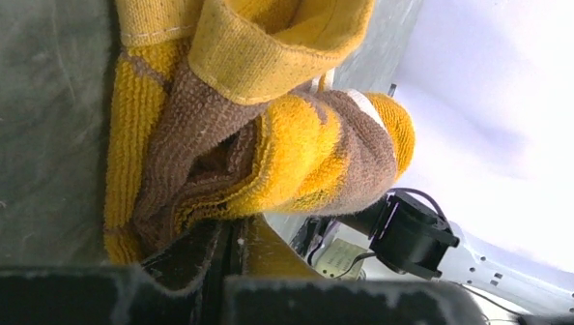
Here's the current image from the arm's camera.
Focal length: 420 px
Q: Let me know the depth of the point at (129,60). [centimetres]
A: Around 9.0 cm
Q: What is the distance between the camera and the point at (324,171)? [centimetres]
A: Around 13.2 cm
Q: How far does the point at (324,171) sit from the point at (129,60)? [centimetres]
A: Around 6.8 cm
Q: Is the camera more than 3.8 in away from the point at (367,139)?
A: Yep
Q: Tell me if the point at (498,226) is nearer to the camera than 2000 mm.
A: Yep
